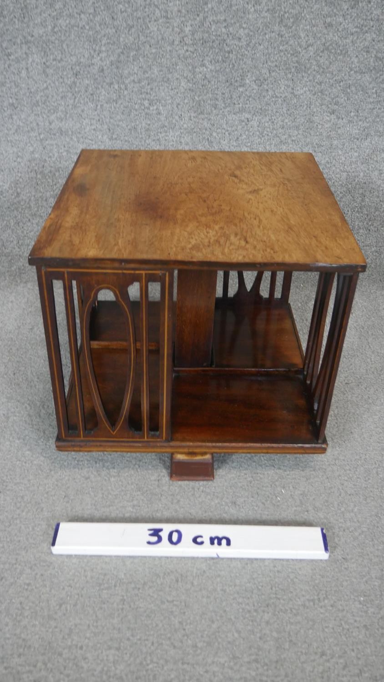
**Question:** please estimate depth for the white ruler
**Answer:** 107.9 cm

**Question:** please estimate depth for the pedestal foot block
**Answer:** 115.7 cm

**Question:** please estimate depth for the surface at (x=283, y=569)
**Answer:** 106.9 cm

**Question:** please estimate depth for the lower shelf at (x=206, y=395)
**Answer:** 120.9 cm

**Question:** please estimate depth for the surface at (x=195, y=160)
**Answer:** 125.9 cm

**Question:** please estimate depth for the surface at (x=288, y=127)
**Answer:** 150.0 cm

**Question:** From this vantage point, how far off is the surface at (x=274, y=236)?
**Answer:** 106.8 cm

